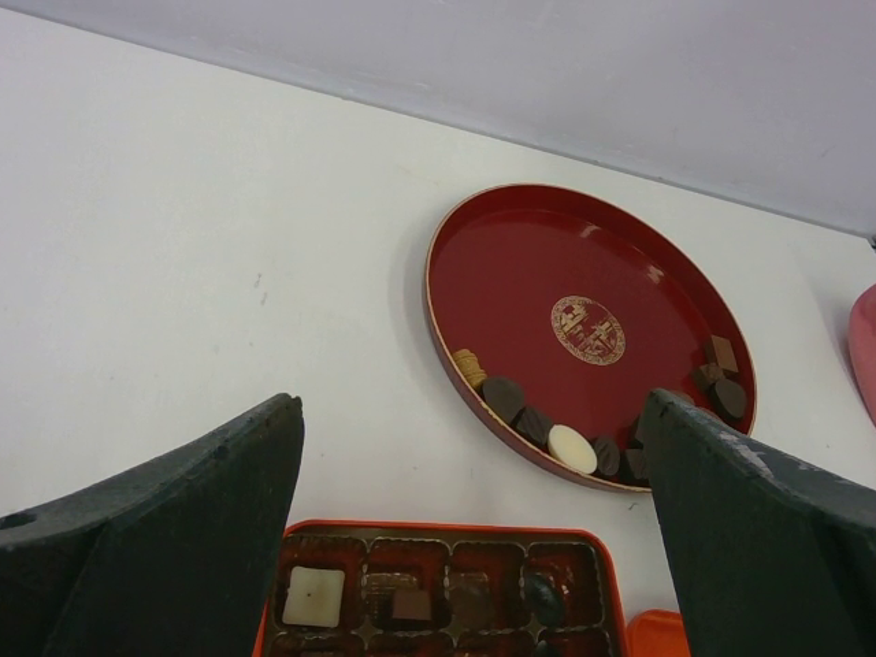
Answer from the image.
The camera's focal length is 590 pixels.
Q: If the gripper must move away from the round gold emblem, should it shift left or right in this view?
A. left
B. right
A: A
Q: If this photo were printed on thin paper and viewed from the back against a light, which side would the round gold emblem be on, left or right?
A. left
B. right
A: A
